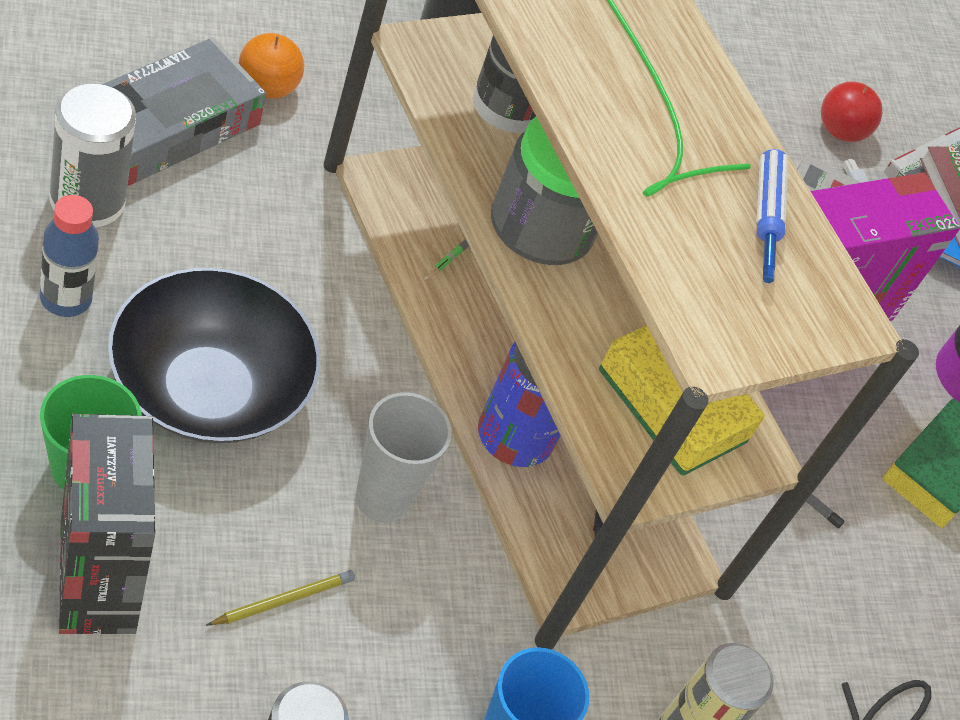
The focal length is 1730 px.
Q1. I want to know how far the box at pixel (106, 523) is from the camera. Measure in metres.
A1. 1.19 metres.

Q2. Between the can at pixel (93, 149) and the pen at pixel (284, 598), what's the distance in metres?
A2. 0.41 metres.

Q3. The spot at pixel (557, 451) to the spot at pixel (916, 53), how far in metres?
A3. 0.75 metres.

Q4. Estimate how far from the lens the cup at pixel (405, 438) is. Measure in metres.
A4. 1.41 metres.

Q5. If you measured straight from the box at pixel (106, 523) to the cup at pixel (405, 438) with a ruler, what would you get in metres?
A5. 0.30 metres.

